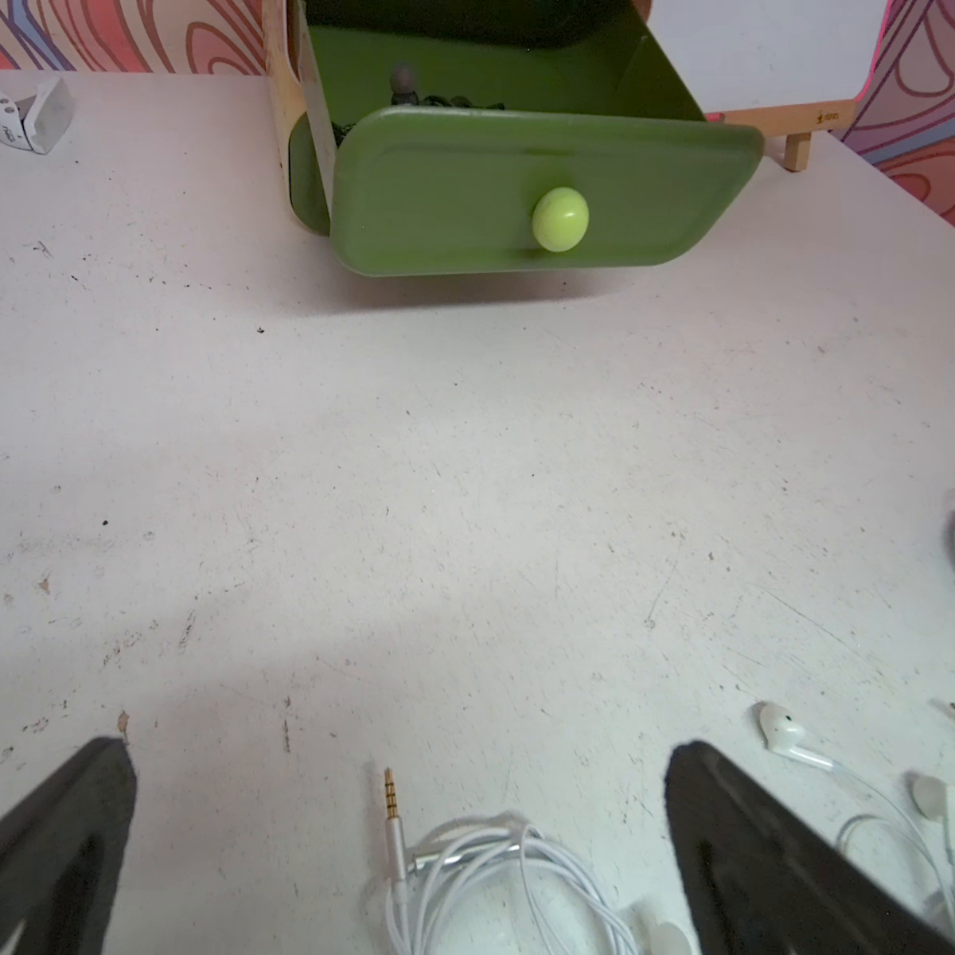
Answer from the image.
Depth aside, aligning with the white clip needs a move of 24 cm left and 12 cm up.
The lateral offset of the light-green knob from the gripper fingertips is 6 cm right.
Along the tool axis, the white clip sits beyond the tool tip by 33 cm.
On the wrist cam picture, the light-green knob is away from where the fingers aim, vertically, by 7 cm up.
